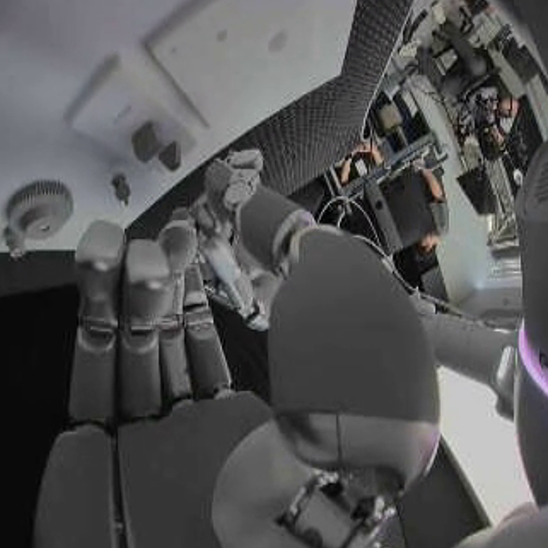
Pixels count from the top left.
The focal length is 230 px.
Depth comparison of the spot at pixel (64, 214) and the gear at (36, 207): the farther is the spot at pixel (64, 214).
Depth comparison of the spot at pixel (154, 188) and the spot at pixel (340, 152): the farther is the spot at pixel (340, 152).
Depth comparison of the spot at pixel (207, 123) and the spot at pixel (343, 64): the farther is the spot at pixel (343, 64).
